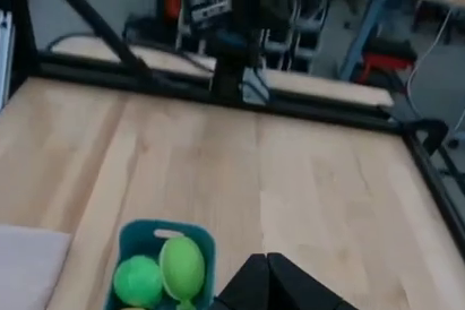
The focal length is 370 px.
**What's the grasp width for the green ball at pixel (138, 275) (inches)?**
roughly 1.8 in

**Measure the straight-line distance from the green ball at pixel (138, 275) to the shallow teal plastic tupperware at pixel (140, 242). (in inches)**
roughly 2.2 in

